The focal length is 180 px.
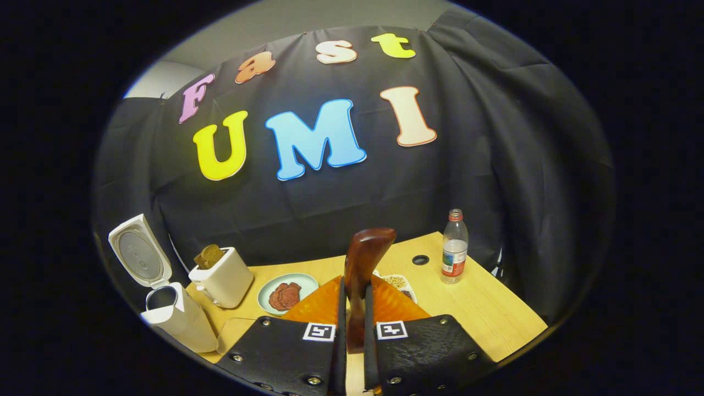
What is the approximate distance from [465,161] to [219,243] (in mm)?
1207

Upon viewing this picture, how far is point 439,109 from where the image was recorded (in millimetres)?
609

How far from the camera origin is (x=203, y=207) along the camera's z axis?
2.046ft

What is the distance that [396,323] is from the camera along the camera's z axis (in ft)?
0.21

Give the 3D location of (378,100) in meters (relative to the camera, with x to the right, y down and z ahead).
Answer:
(0.101, -0.464, 0.603)

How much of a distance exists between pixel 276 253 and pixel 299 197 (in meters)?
0.32

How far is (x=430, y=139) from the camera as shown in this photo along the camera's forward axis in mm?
639

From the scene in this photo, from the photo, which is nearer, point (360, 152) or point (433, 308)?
point (433, 308)

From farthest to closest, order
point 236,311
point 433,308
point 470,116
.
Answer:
point 470,116
point 236,311
point 433,308

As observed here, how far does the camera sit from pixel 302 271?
1.891ft

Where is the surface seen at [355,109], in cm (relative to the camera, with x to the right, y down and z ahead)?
(0.7, -41.1, 60.9)

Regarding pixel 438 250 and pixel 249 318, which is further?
pixel 438 250

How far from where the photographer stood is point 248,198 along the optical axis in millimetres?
647

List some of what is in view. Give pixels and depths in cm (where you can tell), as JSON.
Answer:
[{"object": "wooden spoon", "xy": [363, 264], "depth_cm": 10.3}, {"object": "plate", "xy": [268, 292], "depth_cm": 45.0}, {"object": "desk", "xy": [484, 308]}, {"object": "toaster", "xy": [223, 280], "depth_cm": 36.6}, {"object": "water bottle", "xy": [454, 247]}]

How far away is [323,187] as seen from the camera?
662 mm

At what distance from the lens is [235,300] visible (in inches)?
14.98

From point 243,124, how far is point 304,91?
30.3cm

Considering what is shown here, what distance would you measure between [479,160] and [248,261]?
1.18 metres
